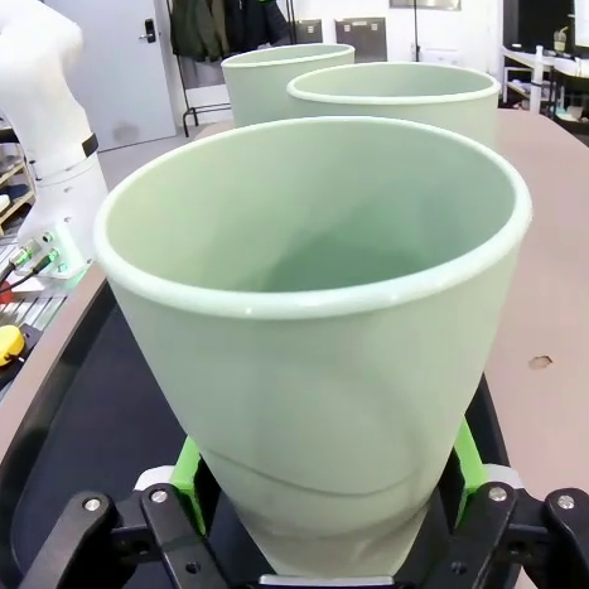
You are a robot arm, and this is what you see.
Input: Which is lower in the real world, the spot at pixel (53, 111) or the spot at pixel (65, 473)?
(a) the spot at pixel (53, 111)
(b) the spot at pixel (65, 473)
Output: b
